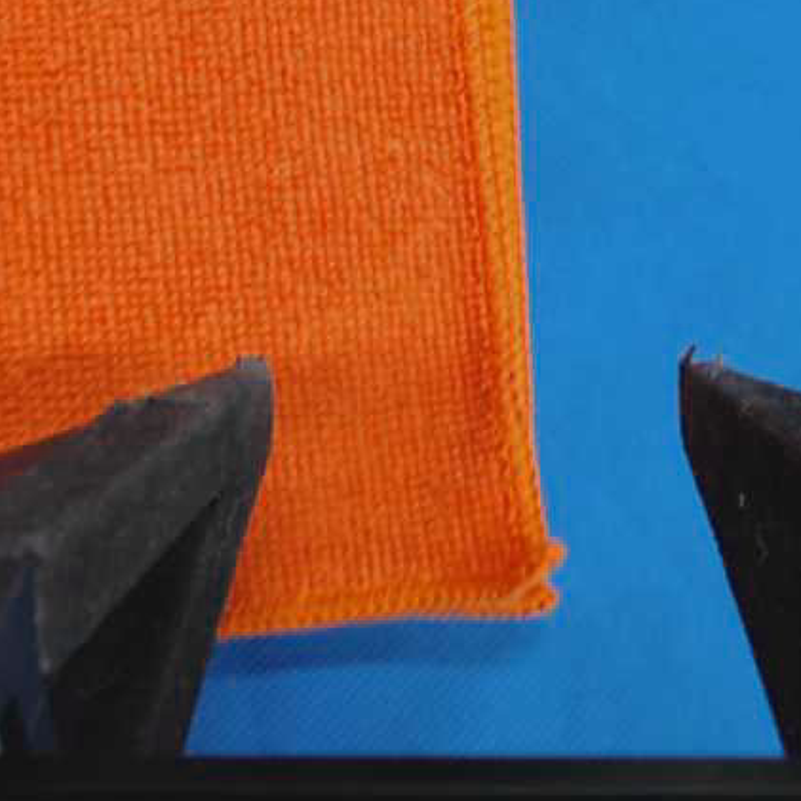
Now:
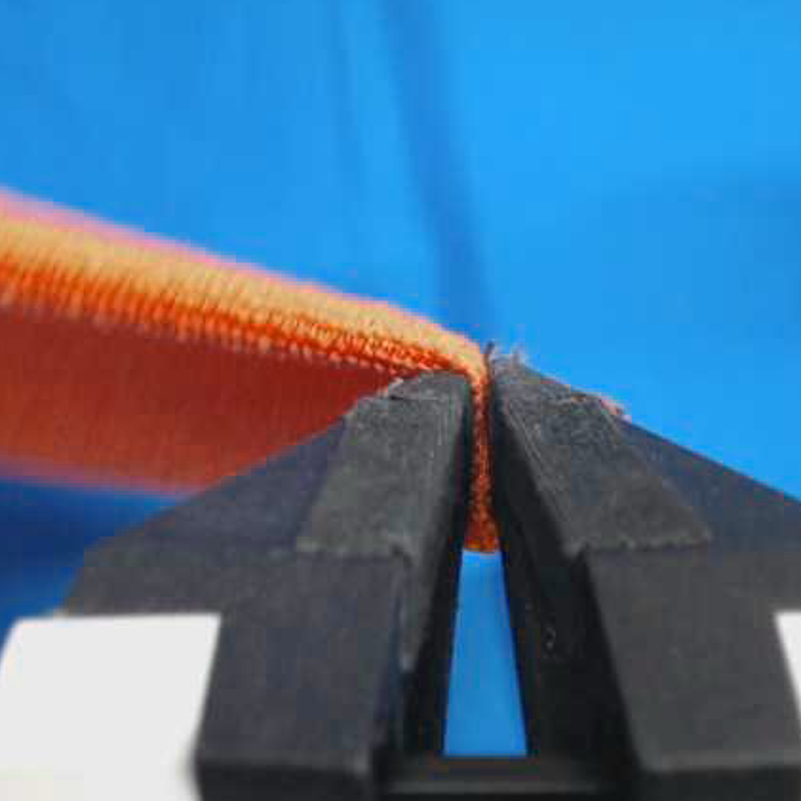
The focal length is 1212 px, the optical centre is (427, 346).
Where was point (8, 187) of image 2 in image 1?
out of view
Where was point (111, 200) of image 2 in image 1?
out of view
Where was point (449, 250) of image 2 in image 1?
out of view
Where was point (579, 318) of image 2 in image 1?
out of view
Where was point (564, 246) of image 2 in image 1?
out of view
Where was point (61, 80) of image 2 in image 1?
out of view
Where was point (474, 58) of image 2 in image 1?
out of view
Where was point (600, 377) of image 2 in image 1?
out of view
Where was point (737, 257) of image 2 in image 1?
out of view
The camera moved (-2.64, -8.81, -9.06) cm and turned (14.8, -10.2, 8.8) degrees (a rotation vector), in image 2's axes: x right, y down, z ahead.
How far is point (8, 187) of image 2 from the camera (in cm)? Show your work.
Same point in image 1: out of view, so can't triangulate
Depth by eye ≈ 35.6 cm
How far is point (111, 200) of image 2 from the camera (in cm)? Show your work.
Same point in image 1: out of view, so can't triangulate
Depth by eye ≈ 35.5 cm
